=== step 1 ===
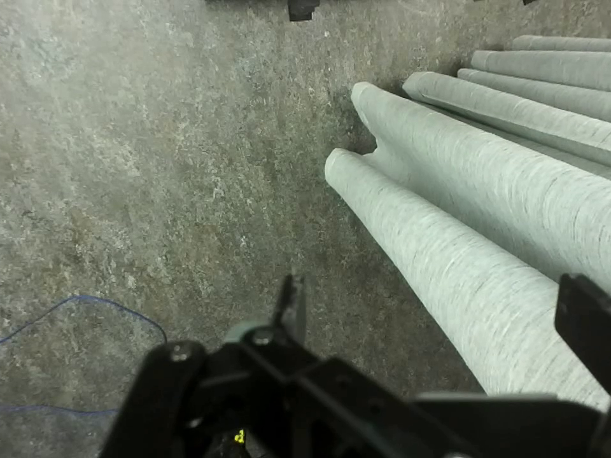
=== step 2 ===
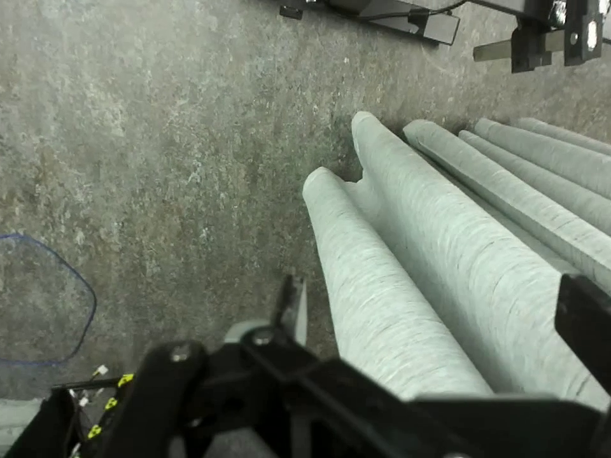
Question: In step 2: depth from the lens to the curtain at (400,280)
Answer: ~0.51 meters

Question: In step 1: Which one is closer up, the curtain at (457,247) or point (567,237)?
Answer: Point (567,237)

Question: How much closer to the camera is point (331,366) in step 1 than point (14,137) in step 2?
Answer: 1.27 meters

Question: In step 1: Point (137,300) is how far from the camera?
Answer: ~1.52 meters

